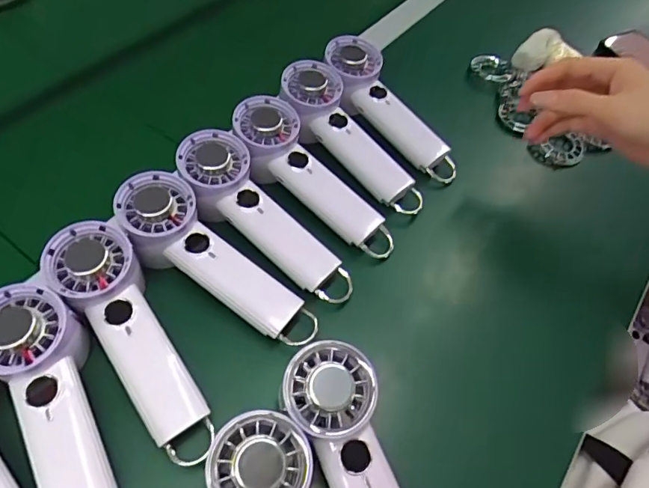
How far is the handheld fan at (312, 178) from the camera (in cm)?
46.3
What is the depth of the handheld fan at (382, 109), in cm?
52.1
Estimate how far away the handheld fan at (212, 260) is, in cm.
40.8
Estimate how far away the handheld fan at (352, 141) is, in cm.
49.5
